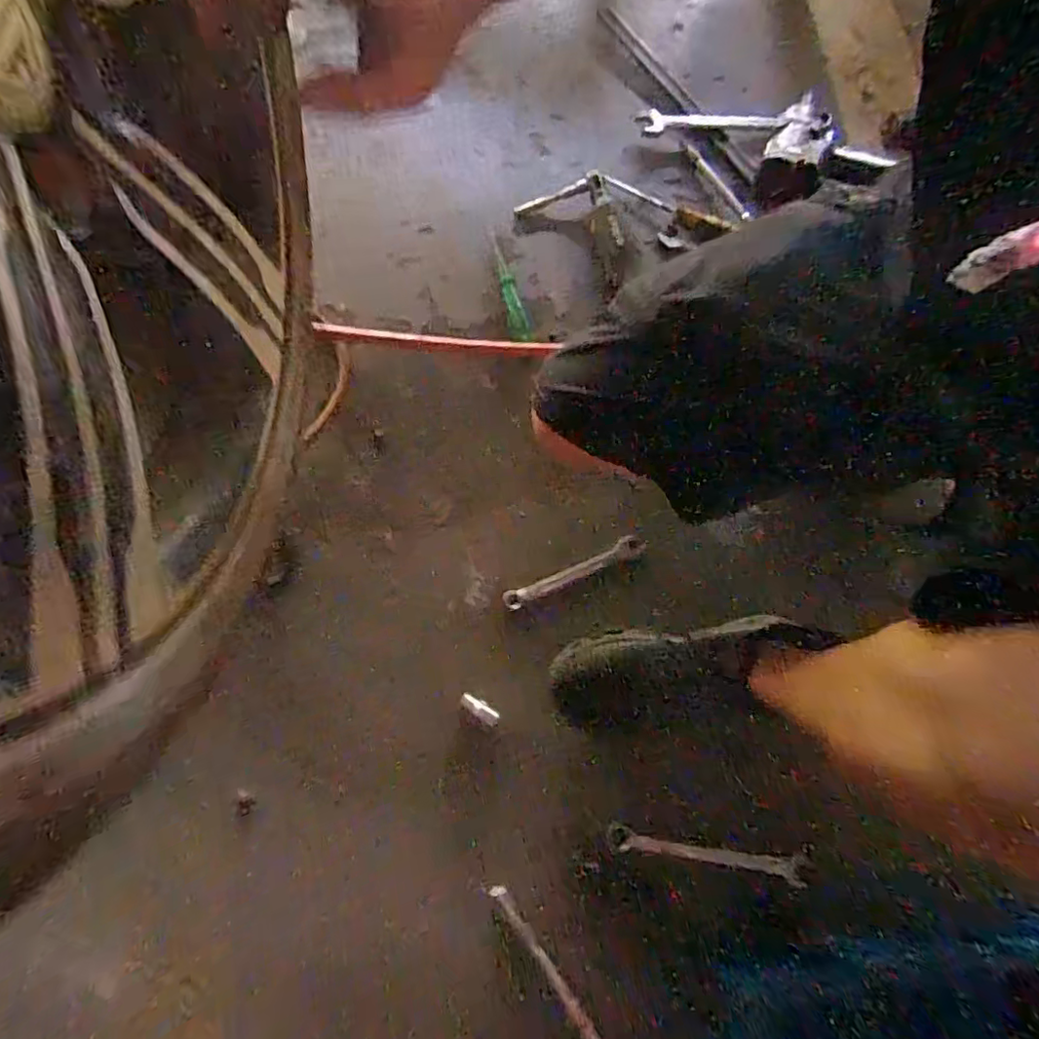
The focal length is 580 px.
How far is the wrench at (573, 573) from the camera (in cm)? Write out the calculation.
Edges: (504, 605), (643, 541)
True size across the line of sight ≈ 16.5 cm
Size in pixels = √((643 - 504)² + (605 - 541)²) = 153 px
Depth = focal length × true size / size in pixels = 580 × 16.5 / 153 = 62.5 cm
